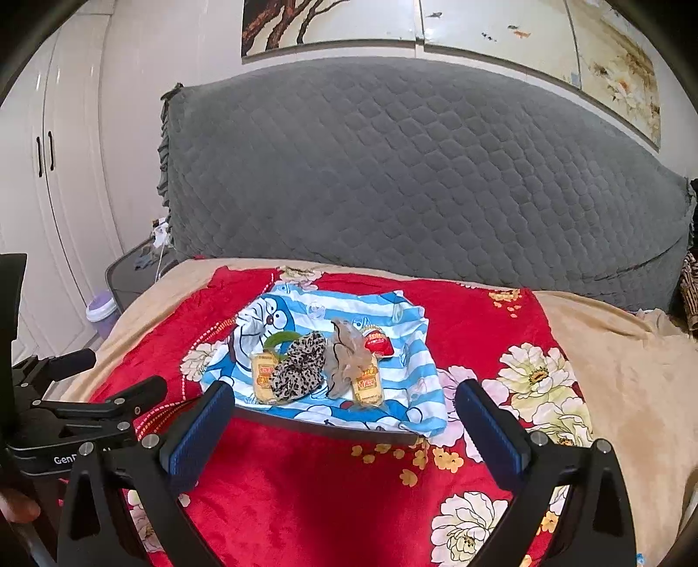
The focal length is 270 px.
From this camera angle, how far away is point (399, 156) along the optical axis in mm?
565

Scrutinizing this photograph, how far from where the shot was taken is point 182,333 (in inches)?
18.07

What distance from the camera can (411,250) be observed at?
26.23 inches

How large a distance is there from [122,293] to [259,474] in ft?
3.458

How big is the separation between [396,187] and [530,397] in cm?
53.5

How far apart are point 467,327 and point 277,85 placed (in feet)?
2.448

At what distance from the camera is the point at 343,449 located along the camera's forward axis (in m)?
0.304

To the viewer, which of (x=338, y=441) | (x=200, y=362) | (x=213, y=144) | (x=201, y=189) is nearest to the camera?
(x=338, y=441)

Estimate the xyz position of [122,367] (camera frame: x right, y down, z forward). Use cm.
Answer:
(-43.1, 12.1, 36.9)

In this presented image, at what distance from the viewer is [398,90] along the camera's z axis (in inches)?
19.08

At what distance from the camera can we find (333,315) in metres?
0.486

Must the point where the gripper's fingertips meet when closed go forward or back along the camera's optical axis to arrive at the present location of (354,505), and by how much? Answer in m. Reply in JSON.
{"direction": "forward", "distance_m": 0.110}

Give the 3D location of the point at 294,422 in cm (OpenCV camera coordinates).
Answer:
(-6.6, 14.8, 30.9)

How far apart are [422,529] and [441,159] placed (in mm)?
698

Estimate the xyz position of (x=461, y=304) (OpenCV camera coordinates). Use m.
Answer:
(0.232, 0.000, 0.512)

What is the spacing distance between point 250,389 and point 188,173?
2.277 ft

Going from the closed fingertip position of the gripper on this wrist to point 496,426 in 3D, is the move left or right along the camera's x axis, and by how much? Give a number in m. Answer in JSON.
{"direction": "right", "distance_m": 0.050}

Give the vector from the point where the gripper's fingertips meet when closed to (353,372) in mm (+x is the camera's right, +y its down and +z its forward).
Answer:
(6, 49, 203)

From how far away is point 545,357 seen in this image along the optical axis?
368 mm

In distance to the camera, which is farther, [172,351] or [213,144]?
[213,144]

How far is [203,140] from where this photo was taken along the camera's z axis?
59.8 centimetres

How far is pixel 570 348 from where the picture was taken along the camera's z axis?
41.0 centimetres

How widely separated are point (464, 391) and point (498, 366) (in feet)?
1.141

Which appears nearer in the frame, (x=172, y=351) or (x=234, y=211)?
(x=172, y=351)

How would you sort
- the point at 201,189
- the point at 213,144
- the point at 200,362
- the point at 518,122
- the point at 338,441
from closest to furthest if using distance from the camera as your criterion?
the point at 338,441, the point at 200,362, the point at 518,122, the point at 213,144, the point at 201,189

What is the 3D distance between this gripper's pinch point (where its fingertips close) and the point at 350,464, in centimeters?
22.3
